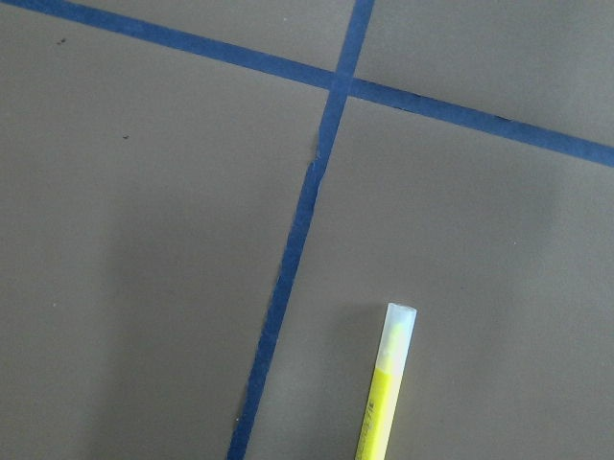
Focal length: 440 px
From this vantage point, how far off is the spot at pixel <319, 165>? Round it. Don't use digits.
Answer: ten inches
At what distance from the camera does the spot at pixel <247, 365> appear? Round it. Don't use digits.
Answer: ten inches
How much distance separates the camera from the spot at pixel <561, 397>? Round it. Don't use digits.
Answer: ten inches
